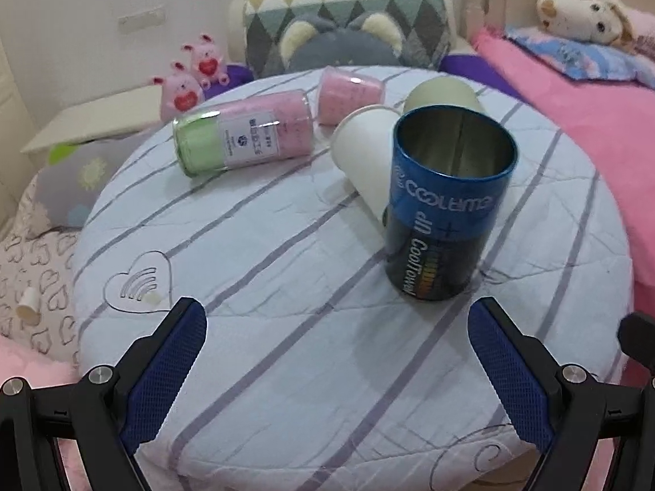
Question: Determine whether the green-and-pink canister seen at (x=251, y=130) is narrower than 200 mm.
Answer: Yes.

Question: If I'm looking through this camera, how far away is the cup seen at (x=455, y=159) (mm)?
Answer: 203 mm.

